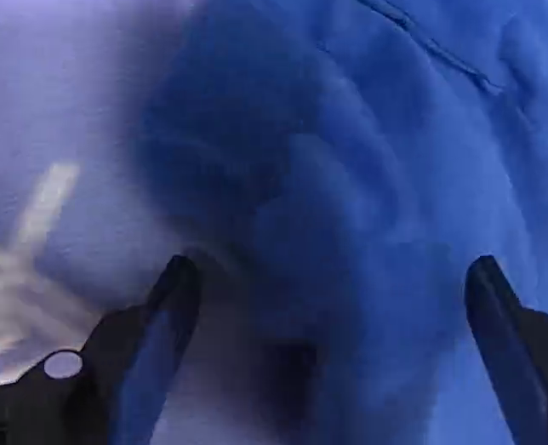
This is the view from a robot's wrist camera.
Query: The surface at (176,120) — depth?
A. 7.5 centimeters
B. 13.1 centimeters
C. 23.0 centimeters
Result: B
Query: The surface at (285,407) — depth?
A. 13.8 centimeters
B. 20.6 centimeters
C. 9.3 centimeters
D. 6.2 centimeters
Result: A
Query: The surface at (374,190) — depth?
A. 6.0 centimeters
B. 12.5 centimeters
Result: B
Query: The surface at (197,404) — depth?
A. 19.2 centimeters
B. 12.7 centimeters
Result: B
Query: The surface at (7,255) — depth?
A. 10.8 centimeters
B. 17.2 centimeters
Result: A
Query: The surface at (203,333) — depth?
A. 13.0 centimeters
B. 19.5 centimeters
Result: A
